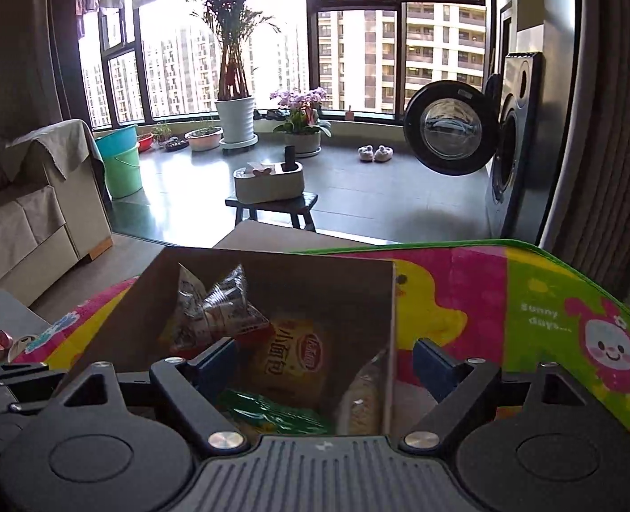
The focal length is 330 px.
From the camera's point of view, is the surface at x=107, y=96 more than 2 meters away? Yes.
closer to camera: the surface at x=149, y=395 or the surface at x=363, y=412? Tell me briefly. That would be the surface at x=149, y=395.
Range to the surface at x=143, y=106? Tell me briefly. About 3.2 meters from the camera.
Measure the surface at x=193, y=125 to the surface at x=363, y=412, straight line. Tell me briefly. Around 3.4 meters, point to point.
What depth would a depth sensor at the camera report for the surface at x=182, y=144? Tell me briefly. Looks like 2.9 meters.
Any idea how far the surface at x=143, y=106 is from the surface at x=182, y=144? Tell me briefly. Best guess: 1.0 meters.
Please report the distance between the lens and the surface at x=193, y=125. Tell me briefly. Approximately 3.0 meters.
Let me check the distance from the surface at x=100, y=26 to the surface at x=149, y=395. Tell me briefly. roughly 4.5 meters
